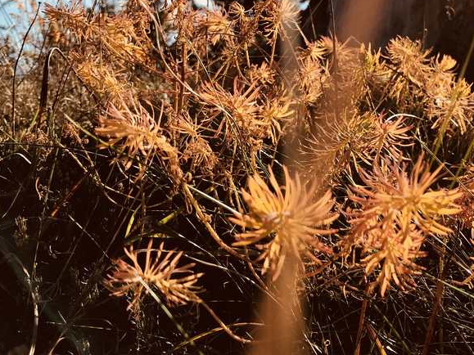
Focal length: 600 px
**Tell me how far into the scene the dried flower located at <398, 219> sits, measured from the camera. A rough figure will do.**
30cm

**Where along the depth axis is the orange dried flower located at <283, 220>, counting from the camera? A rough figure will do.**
27cm

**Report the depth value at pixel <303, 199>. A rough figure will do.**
27cm

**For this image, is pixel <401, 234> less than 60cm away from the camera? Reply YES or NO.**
YES

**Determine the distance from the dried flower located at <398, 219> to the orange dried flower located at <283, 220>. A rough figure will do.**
6cm

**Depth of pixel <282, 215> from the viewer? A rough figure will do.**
27cm

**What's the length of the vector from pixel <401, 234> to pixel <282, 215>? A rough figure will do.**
6cm

